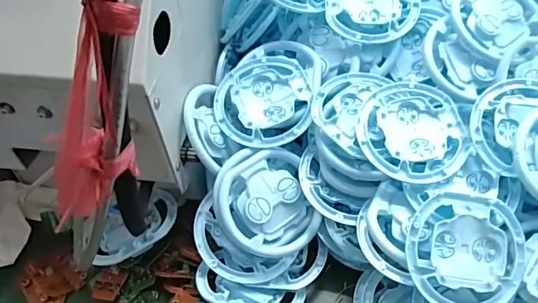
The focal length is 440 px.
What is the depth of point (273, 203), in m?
0.423
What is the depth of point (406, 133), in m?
0.406
